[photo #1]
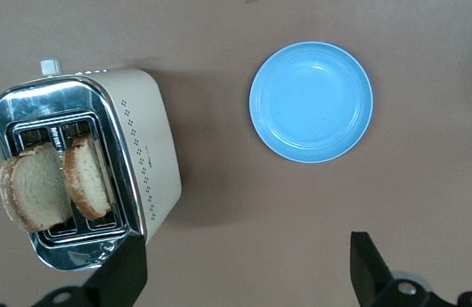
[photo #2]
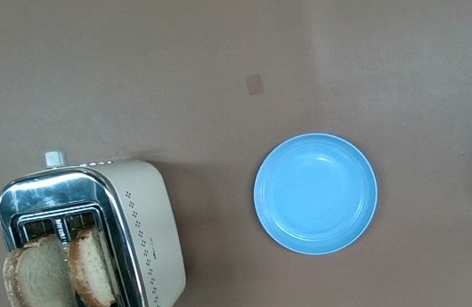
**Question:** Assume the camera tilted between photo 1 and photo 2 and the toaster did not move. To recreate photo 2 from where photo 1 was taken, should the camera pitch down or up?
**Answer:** Up

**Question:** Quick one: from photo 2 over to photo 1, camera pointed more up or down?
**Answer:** Down

